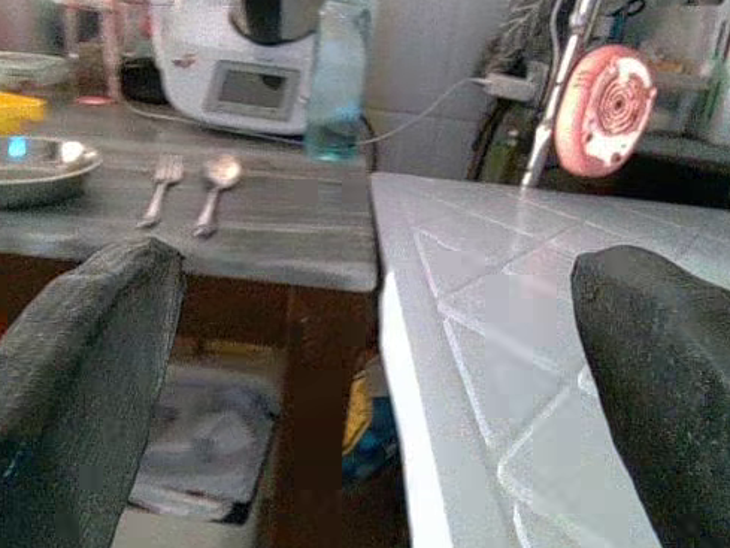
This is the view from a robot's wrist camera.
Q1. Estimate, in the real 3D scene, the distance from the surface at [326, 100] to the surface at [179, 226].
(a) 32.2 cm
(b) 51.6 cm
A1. a

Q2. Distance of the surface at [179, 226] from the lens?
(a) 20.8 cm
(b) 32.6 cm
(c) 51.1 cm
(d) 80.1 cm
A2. c

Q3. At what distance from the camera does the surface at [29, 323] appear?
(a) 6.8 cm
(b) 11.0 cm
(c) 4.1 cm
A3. a

